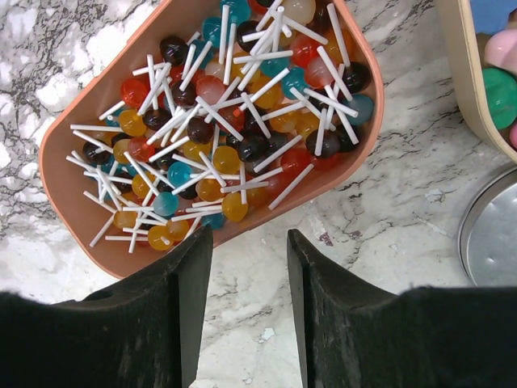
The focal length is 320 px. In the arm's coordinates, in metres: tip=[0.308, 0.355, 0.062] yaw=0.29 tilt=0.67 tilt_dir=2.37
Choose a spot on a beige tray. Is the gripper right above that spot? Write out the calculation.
Beige tray: at (472, 86)
Where the gripper would land: (252, 234)
Gap right in the image: about 0.082 m
Gap up in the image: about 0.065 m
Image right, in the arm's axes = (cos(yaw), sin(yaw)) = (cos(0.29), sin(0.29)) = (0.958, 0.286)
Image up, in the arm's axes = (-sin(yaw), cos(yaw)) = (-0.286, 0.958)
Move = gap right * image right + gap up * image up = 0.082 * (0.958, 0.286) + 0.065 * (-0.286, 0.958) = (0.060, 0.086) m
Target = tip + move = (0.308, 0.355) + (0.060, 0.086) = (0.368, 0.441) m
Length of the move = sqrt(0.060^2 + 0.086^2) = 0.105 m
Lined up (within 0.02 m)? 0.105 >= 0.02, so no
